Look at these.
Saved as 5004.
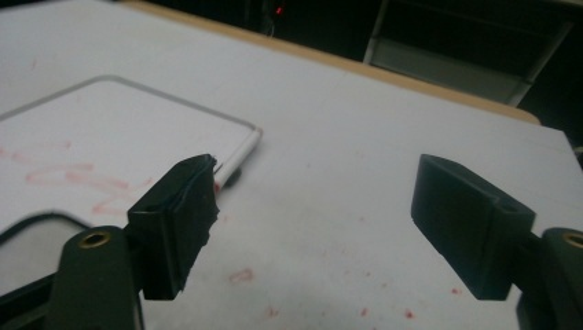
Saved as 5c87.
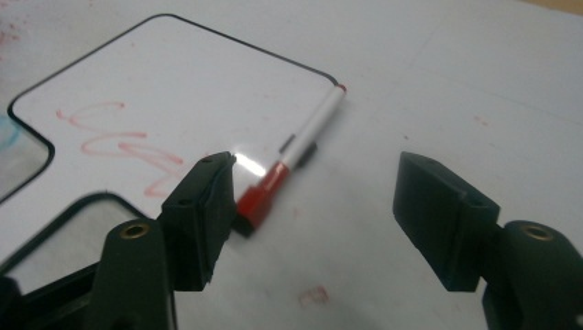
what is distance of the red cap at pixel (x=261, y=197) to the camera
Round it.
Roughly 17 cm from the viewpoint.
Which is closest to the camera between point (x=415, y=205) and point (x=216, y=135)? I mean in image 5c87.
Pretty sure it's point (x=415, y=205).
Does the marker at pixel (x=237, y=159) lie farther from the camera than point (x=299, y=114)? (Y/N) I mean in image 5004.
N
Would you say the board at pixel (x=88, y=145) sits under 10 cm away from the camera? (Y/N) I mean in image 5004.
N
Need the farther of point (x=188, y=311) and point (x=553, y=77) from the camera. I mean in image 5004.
Point (x=553, y=77), by depth.
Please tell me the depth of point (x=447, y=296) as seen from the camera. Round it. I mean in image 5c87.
Close to 14 cm.
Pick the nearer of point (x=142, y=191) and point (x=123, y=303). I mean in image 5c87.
I'd say point (x=123, y=303).
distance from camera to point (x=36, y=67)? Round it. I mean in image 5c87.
It's about 25 cm away.
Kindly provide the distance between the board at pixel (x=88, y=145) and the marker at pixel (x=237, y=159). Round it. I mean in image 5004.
Somewhere around 11 cm.
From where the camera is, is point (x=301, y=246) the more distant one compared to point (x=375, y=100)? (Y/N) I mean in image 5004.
N
